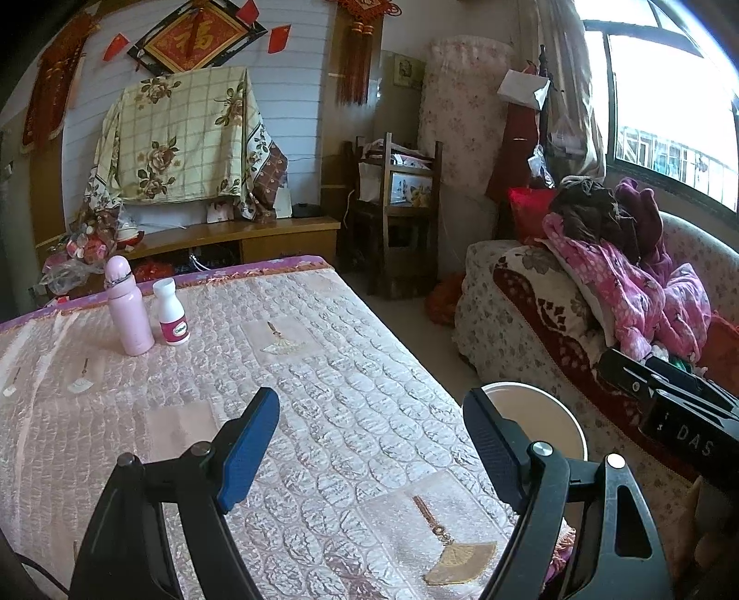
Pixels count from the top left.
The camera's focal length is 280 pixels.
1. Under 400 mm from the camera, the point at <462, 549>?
Yes.
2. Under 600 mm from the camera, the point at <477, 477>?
Yes.
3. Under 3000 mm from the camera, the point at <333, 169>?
Yes.
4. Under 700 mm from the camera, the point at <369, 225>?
No.
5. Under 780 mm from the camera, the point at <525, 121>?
No.
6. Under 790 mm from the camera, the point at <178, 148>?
No.
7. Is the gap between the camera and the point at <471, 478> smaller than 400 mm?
Yes.
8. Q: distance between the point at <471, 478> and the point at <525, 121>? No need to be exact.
About 1575 mm, straight-line.
